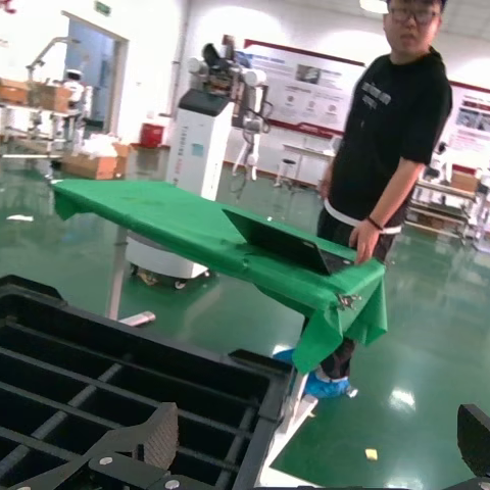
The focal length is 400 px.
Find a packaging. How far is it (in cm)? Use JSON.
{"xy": [4, 91], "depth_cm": 382.5}
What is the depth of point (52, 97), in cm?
429.9
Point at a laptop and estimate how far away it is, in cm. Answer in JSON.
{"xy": [299, 250], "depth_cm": 112.0}
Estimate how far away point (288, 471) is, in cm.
135.6
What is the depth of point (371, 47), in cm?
653.7
